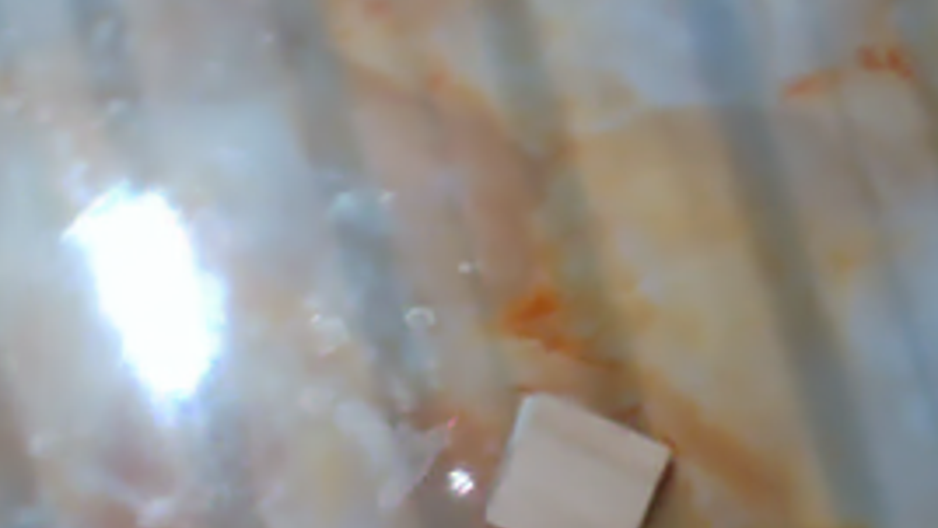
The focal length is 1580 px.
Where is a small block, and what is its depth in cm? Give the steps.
Position in the image: (586, 470)
Edge pixels: (508, 453), (645, 515)
Size in pixels = sqrt((645 - 508)^2 + (515 - 453)^2) = 150 px
Physical size ≈ 3.1 cm
Depth = focal length * physical size / size in pixels = 1580 * 3.1 / 150 = 32.7 cm
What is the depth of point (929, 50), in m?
0.361
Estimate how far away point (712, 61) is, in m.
0.361
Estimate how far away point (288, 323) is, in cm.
35.7
